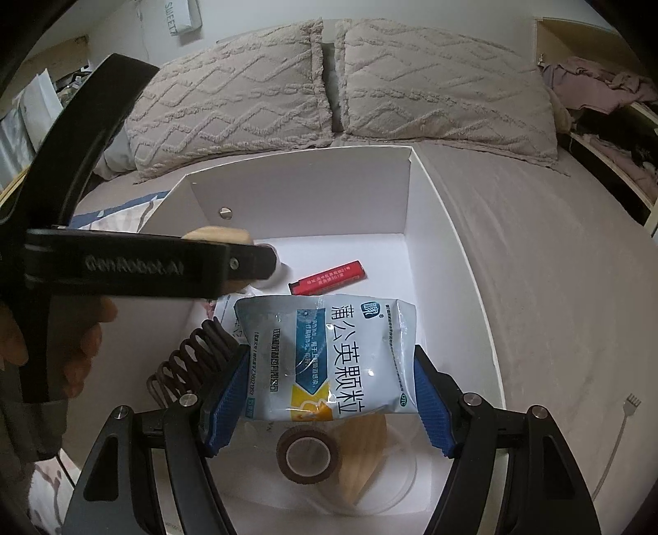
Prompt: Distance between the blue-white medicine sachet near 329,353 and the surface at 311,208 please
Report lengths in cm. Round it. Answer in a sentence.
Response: The 3D distance between the blue-white medicine sachet near 329,353 and the surface at 311,208 comes to 21 cm.

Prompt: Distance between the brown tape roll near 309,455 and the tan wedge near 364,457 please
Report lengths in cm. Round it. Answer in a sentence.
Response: The 3D distance between the brown tape roll near 309,455 and the tan wedge near 364,457 comes to 4 cm.

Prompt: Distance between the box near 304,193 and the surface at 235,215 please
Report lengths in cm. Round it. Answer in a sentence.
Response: The 3D distance between the box near 304,193 and the surface at 235,215 comes to 10 cm.

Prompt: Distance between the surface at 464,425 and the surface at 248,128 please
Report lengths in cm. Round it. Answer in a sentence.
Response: The 3D distance between the surface at 464,425 and the surface at 248,128 comes to 70 cm.

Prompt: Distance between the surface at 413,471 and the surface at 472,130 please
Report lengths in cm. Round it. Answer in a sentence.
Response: The 3D distance between the surface at 413,471 and the surface at 472,130 comes to 70 cm.

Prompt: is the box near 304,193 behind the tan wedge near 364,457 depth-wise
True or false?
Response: true

